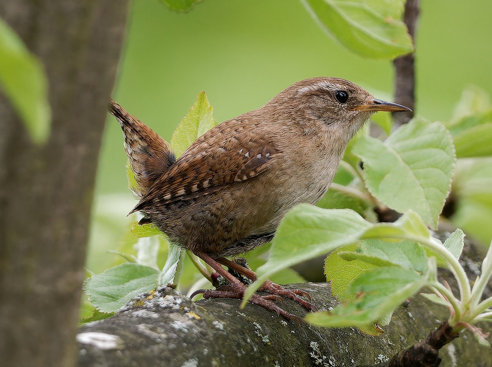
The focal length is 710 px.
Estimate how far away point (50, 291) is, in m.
0.13
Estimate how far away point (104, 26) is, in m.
0.13
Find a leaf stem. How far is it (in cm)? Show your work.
Position in the image: (453, 265)
Edge pixels: (430, 238), (469, 301)
Size in the image = √((469 − 430)² + (301 − 238)²) = 74 px
Physical size ≈ 1.7 cm
Distance from the camera = focal length × physical size ÷ size in the image = 710 × 1.7 ÷ 74 = 16.3 cm
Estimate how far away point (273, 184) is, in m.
0.23
